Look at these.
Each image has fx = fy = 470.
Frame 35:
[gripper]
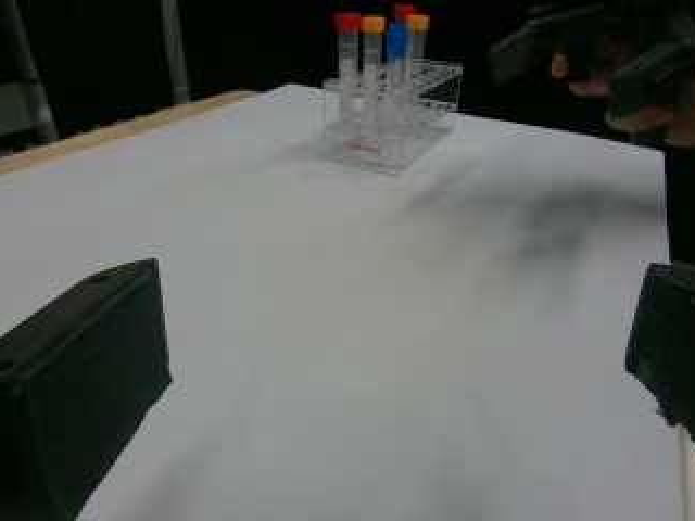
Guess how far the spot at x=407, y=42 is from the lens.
It's roughly 18.1 inches from the lens.
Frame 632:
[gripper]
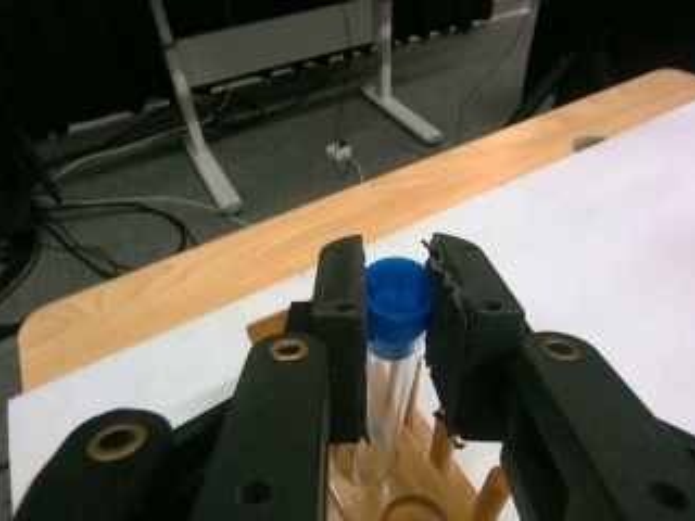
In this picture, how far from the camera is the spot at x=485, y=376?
Around 3.0 inches.
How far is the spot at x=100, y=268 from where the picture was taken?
50.9 inches.
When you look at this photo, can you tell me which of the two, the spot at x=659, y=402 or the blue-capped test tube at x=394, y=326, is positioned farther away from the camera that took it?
It's the spot at x=659, y=402.
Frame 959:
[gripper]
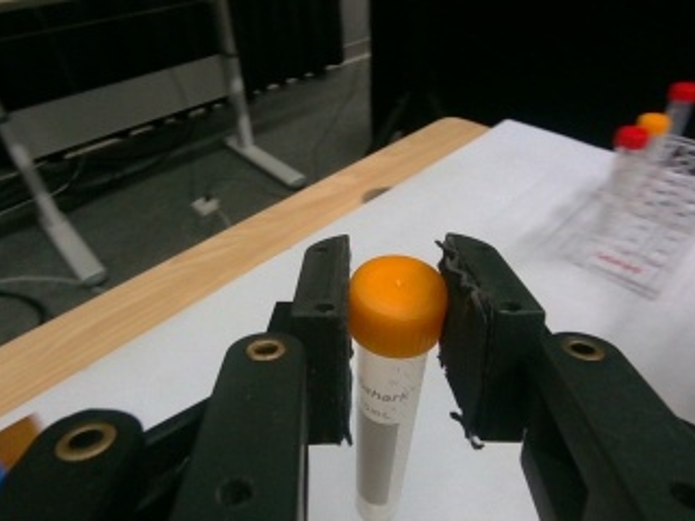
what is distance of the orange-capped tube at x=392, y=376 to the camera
It's 3.8 inches away.
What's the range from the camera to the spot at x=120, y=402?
Depth: 13.0 inches.
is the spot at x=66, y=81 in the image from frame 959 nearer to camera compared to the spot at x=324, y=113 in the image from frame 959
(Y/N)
Y.
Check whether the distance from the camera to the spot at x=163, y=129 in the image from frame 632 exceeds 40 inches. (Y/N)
Y.
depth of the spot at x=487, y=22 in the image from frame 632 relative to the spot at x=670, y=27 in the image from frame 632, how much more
Depth difference is 54.8 inches.
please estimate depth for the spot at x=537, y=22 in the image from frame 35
Looks like 12.6 inches.
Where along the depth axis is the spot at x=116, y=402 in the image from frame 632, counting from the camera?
About 10.9 inches.
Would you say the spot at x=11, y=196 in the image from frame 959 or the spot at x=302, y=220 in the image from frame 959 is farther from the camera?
Looks like the spot at x=11, y=196 in the image from frame 959.
